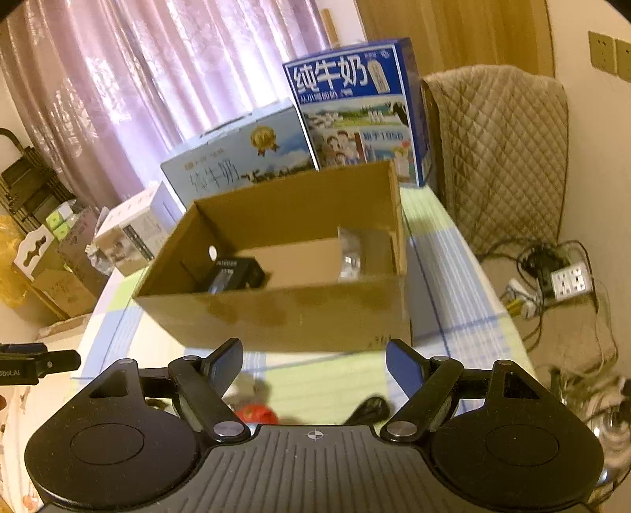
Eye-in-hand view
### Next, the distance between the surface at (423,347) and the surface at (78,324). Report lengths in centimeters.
148.7 cm.

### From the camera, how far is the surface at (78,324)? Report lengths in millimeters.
1072 mm.

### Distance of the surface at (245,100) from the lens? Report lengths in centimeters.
124.3 cm.

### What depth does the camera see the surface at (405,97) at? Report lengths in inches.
15.7 in.

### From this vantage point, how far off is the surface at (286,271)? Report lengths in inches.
18.6 in.

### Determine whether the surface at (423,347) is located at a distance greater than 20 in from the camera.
No.

